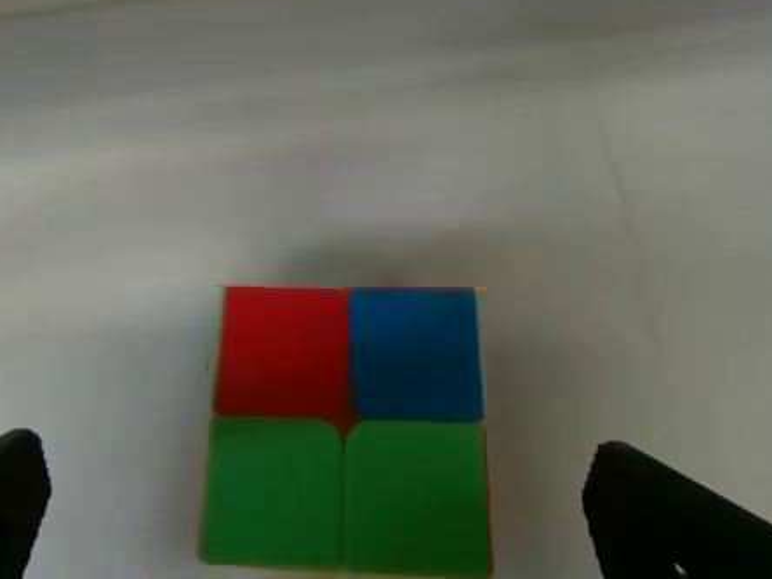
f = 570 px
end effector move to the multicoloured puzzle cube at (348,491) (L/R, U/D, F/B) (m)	0.005 right, 0.007 down and 0.003 back
